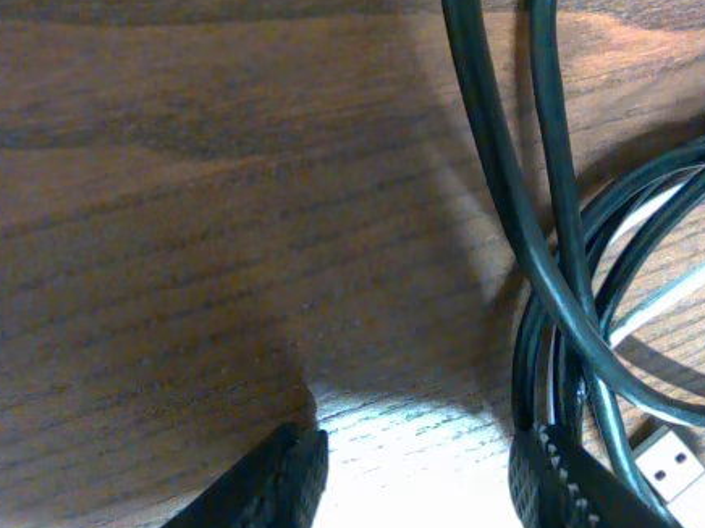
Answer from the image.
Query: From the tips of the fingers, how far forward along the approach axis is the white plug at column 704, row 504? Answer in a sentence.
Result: Along the tool axis, the white plug at column 704, row 504 sits beyond the tool tip by 1.1 centimetres.
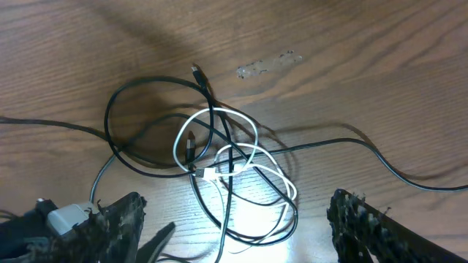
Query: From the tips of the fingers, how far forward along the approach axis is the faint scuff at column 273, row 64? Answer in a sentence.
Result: Along the tool axis, the faint scuff at column 273, row 64 sits beyond the tool tip by 22.9 centimetres.
